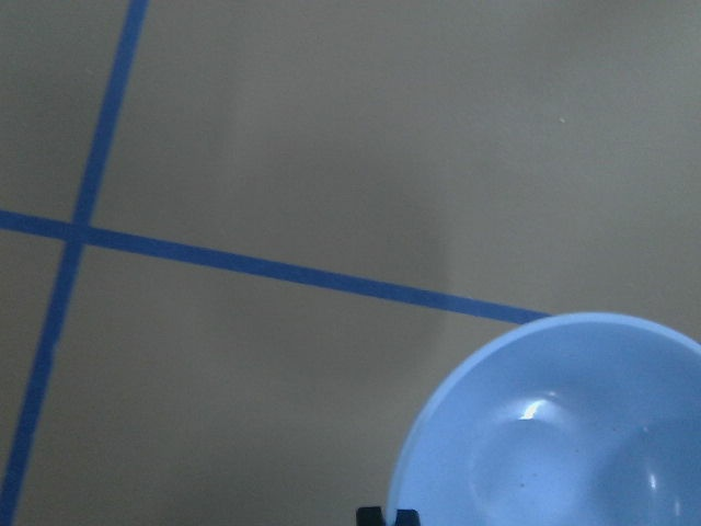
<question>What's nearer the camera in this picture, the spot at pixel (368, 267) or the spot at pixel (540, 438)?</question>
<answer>spot at pixel (540, 438)</answer>
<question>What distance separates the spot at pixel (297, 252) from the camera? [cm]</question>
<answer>29.5</answer>
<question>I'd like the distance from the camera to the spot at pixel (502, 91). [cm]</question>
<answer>31.9</answer>
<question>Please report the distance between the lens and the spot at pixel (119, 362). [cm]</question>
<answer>27.8</answer>
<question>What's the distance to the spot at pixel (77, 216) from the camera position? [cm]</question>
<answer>27.7</answer>
